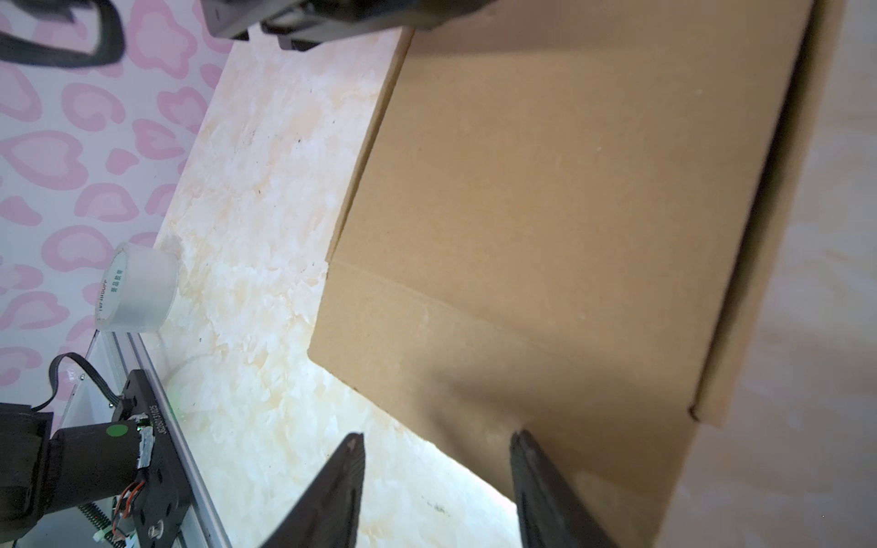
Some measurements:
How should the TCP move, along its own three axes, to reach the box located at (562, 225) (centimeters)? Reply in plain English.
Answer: Shift 4.2 cm to the right, 5.6 cm up and 3.4 cm forward.
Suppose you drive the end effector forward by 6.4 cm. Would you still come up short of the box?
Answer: No.
